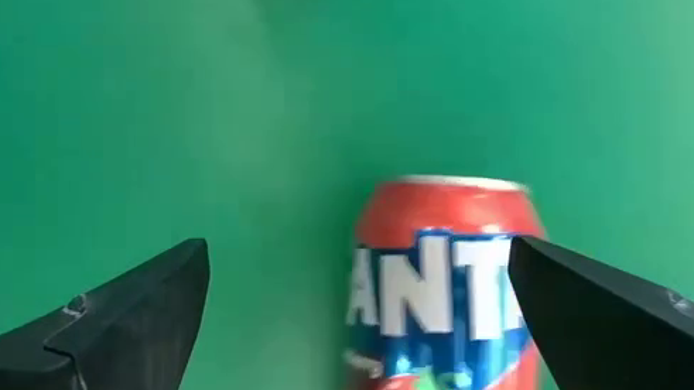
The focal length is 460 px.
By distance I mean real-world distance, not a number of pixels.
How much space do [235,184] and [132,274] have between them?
0.381ft

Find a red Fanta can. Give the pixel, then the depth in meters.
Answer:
(445, 303), 0.158 meters

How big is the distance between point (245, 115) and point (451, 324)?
0.392 feet

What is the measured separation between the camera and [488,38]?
0.678 ft

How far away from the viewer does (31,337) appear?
0.061m

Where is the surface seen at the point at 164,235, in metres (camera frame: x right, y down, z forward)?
(-0.079, 0.017, 0.195)

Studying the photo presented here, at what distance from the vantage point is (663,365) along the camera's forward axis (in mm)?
71

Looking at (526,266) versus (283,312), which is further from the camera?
(283,312)

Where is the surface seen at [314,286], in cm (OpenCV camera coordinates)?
(-1.4, 3.9, 19.8)

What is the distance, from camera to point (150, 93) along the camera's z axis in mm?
197

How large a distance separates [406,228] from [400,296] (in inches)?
0.92

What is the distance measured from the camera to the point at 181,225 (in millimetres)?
196

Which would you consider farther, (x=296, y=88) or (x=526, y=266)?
(x=296, y=88)

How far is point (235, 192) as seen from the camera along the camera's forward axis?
0.198 metres

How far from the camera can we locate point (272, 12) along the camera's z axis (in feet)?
0.662

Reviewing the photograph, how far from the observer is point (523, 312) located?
113mm

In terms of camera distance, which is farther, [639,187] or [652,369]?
[639,187]

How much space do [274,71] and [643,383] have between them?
0.171 m
